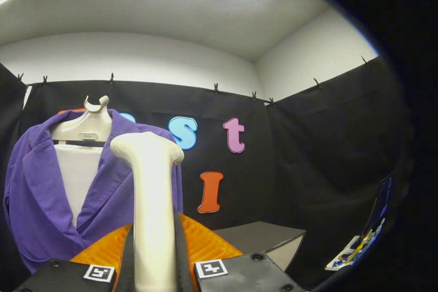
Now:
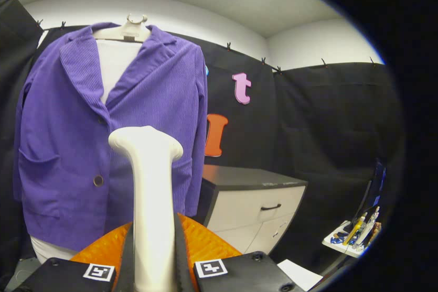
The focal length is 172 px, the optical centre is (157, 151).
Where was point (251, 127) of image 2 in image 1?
[249, 175]
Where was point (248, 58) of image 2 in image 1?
[238, 97]
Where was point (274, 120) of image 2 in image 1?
[273, 161]
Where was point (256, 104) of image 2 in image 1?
[251, 149]
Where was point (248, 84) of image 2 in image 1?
[241, 129]
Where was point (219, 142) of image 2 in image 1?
[216, 198]
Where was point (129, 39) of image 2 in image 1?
[89, 141]
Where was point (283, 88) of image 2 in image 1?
[278, 122]
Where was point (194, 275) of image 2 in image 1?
on the gripper
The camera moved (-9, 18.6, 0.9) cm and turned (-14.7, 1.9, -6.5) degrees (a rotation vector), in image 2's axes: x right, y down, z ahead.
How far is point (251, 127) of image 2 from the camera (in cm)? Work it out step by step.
Match in image 1: (249, 175)
Lens distortion: too large to triangulate
Estimated depth ≈ 113.7 cm
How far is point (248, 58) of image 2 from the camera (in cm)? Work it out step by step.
Match in image 1: (238, 97)
Lens distortion: too large to triangulate
Estimated depth ≈ 114.0 cm
